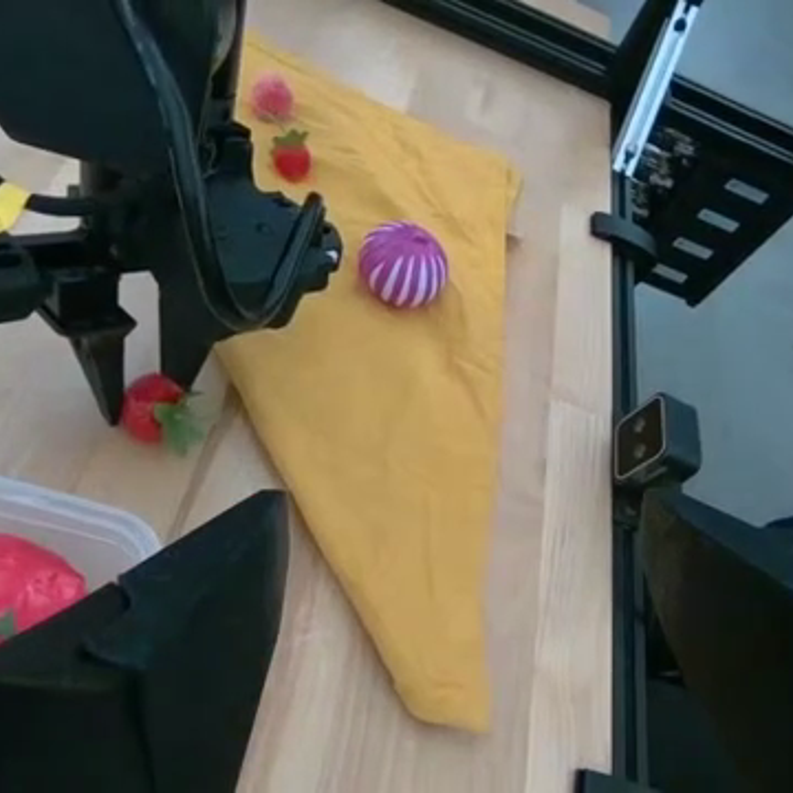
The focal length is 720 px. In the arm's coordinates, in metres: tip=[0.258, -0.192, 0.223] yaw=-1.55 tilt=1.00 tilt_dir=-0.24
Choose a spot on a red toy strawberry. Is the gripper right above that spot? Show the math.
Red toy strawberry: at (159, 419)
Going straight down, the gripper lands at: (225, 749)
Offset right in the picture ~ -0.052 m
Offset up in the picture ~ 0.139 m
Picture right, in the arm's axes = (cos(yaw), sin(yaw)) = (cos(-1.55), sin(-1.55)) = (0.021, -1.000)
Picture up, in the arm's axes = (-sin(yaw), cos(yaw)) = (1.000, 0.021)
Move = offset right * picture right + offset up * picture up = -0.052 * (0.021, -1.000) + 0.139 * (1.000, 0.021) = (0.138, 0.055) m
Target = tip + move = (0.258, -0.192) + (0.138, 0.055) = (0.396, -0.137) m
Distance to move = sqrt(0.138**2 + 0.055**2) = 0.149 m
Lined up (within 0.02 m)? 0.149 >= 0.02, so no
